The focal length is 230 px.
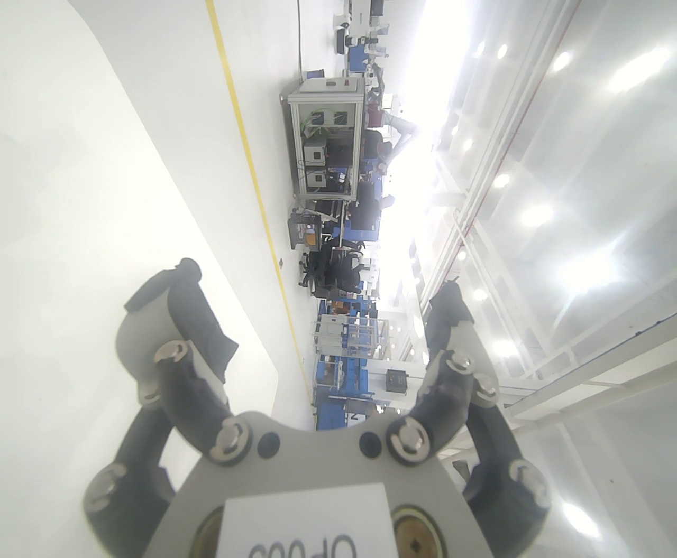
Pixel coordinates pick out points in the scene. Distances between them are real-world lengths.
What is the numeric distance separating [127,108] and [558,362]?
247.74 inches

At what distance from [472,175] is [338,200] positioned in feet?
13.556

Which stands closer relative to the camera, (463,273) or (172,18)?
(172,18)

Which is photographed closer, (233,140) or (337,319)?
(233,140)

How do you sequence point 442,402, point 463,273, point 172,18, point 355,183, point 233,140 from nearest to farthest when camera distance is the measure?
point 442,402
point 172,18
point 233,140
point 355,183
point 463,273

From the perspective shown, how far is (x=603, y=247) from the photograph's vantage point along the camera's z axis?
3.357 m

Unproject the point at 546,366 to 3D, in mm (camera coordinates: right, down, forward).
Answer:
(4244, 1723, 4532)

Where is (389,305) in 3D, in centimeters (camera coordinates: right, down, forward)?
(198.9, 86.8, 731.2)

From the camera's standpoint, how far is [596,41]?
3.416m

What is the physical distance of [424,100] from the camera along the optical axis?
5.438 meters

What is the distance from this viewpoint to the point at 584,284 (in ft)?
11.969

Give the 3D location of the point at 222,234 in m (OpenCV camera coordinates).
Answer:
(-0.740, -0.304, 1.691)

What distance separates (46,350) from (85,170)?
6.37 inches

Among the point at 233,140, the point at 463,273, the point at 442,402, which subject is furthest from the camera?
the point at 463,273

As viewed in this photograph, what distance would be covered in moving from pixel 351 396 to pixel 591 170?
659.3cm

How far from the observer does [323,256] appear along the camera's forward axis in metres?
4.366

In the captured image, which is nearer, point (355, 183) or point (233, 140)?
point (233, 140)

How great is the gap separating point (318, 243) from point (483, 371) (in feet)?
11.588

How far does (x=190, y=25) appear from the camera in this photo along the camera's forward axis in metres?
1.271

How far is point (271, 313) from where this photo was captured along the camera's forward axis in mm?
2812

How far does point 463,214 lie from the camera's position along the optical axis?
5827 millimetres

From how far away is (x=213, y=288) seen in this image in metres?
0.438

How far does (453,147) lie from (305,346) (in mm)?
6032
